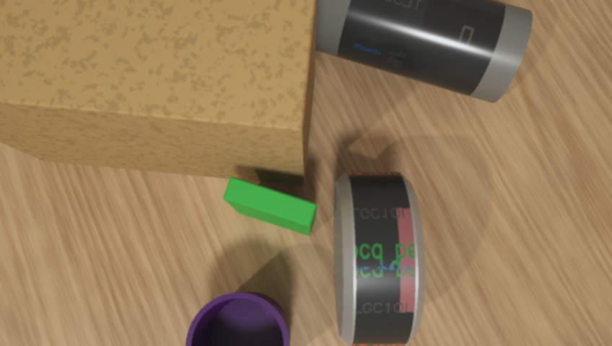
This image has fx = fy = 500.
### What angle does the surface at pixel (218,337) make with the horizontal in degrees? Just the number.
0

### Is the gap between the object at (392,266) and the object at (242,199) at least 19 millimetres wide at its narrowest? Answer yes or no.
No.

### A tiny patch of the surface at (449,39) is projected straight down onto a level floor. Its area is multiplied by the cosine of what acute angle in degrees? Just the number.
29

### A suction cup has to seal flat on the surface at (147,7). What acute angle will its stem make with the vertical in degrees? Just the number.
0

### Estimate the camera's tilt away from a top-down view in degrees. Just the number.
12

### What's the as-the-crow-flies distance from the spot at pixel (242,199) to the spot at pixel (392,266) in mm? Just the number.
78

